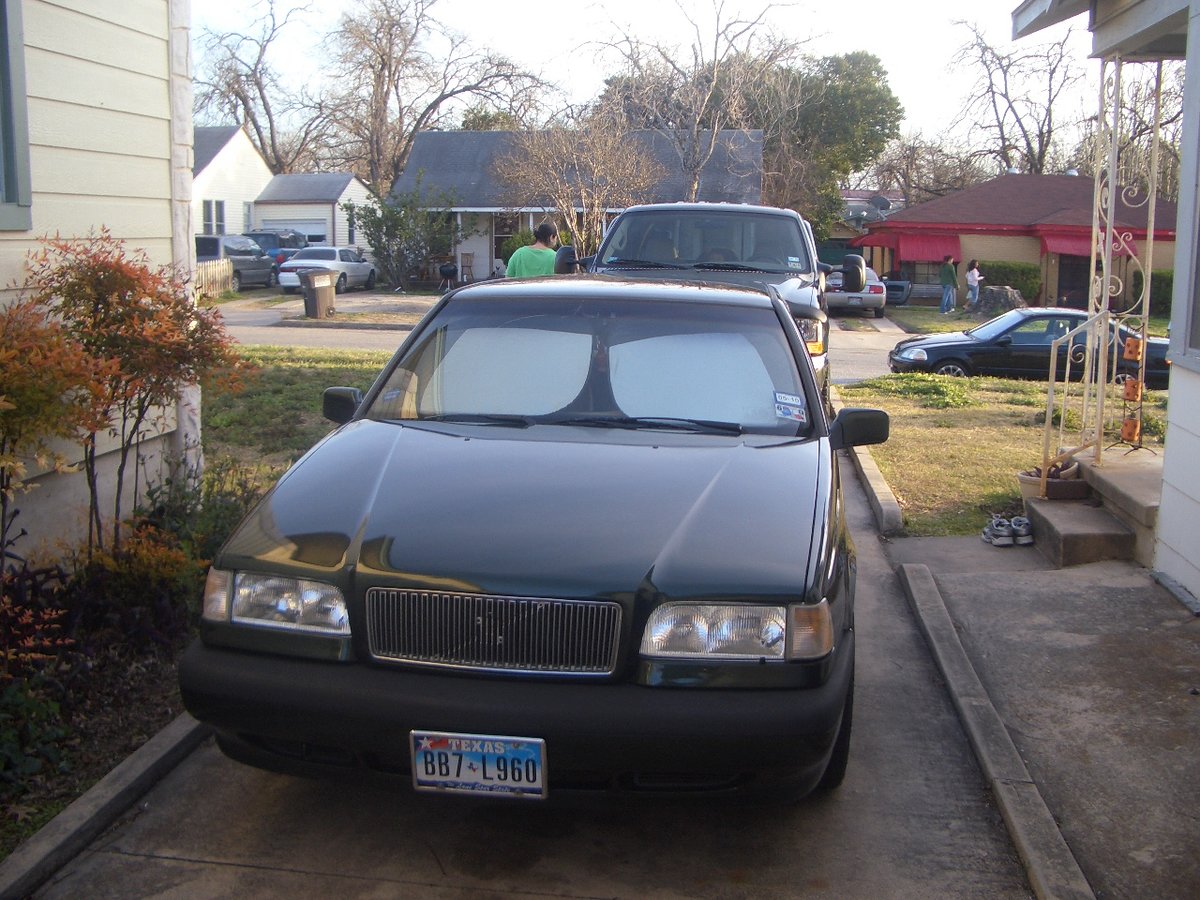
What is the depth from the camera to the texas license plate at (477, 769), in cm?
275.0
